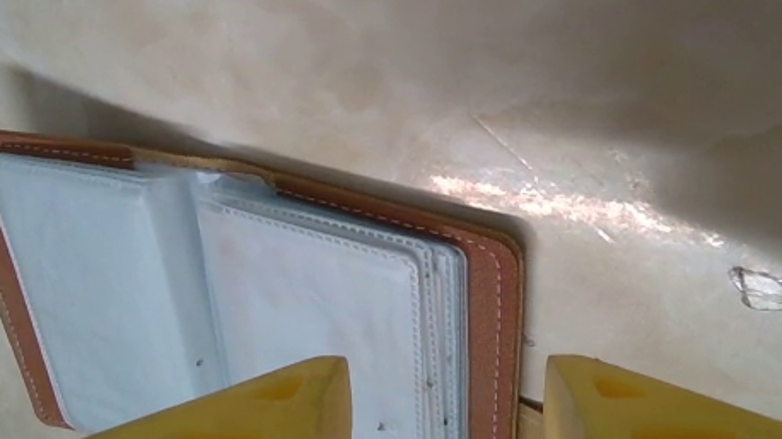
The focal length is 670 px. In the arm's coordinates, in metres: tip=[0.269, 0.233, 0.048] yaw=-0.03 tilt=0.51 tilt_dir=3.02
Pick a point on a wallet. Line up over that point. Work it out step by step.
Wallet: pixel (161, 279)
Going straight down, the gripper lands at: (550, 251)
Gap right in the picture ≈ -0.095 m
Gap up in the picture ≈ -0.029 m
Picture right, in the arm's axes = (cos(yaw), sin(yaw)) = (cos(-0.03), sin(-0.03)) = (1.000, -0.030)
Picture up, in the arm's axes = (-sin(yaw), cos(yaw)) = (0.030, 1.000)
Move = gap right * picture right + gap up * picture up = -0.095 * (1.000, -0.030) + (-0.029) * (0.030, 1.000) = (-0.096, -0.026) m
Goal = tip + move = (0.269, 0.233) + (-0.096, -0.026) = (0.173, 0.207) m
Distance to move = sqrt((-0.096)^2 + (-0.026)^2) = 0.099 m
Lined up before moving (within 0.02 m)? 0.099 >= 0.02, so no
